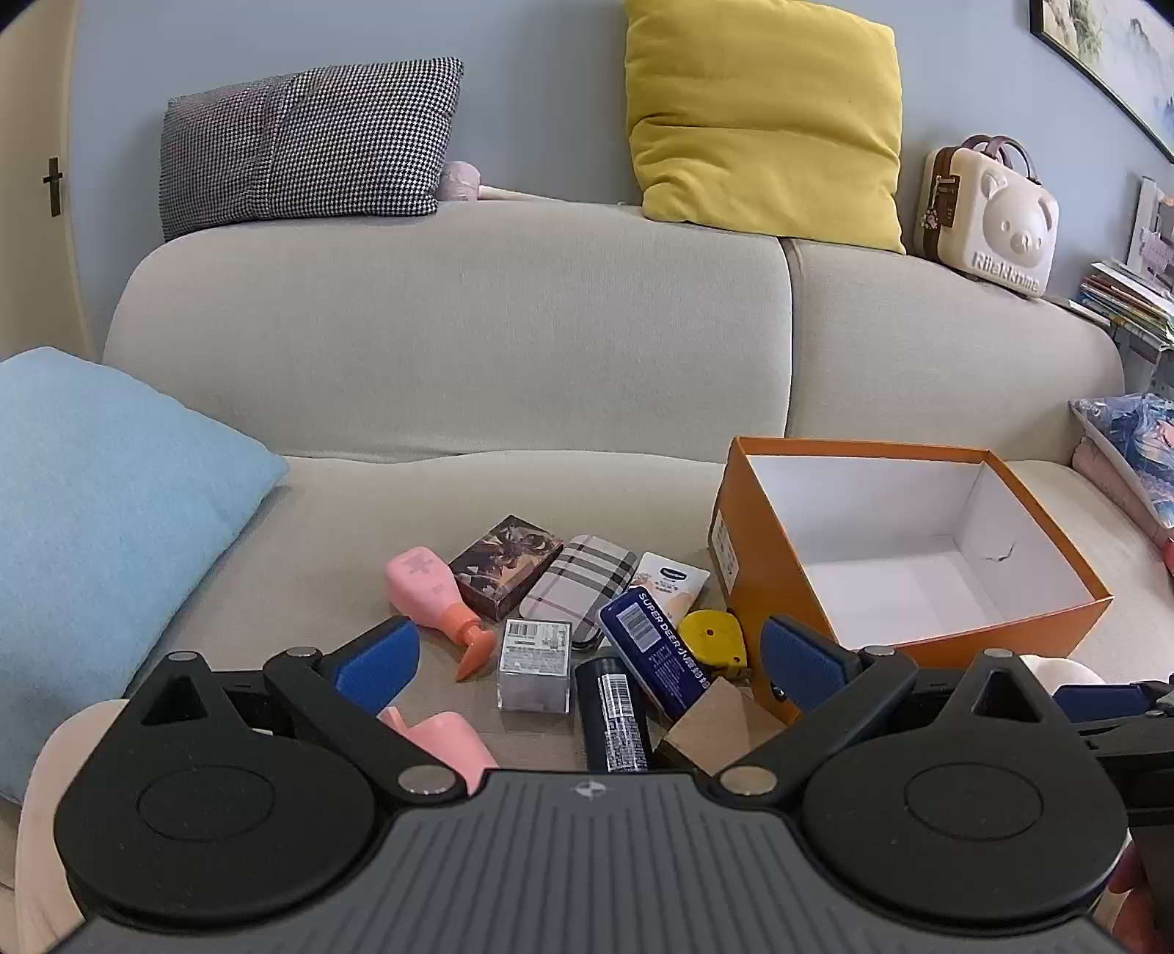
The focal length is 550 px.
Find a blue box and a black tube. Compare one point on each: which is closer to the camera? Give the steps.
Blue box: pixel (654, 646), depth ≈ 30.7 cm
Black tube: pixel (613, 716), depth ≈ 27.6 cm
Comparison: 27.6 < 30.7
Closer: black tube
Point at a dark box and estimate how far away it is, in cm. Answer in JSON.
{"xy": [507, 562], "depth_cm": 40.8}
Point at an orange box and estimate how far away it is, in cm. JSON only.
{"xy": [910, 544], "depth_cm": 49.7}
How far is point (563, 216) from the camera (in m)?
0.605
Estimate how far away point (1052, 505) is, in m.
0.601
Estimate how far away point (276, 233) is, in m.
0.560
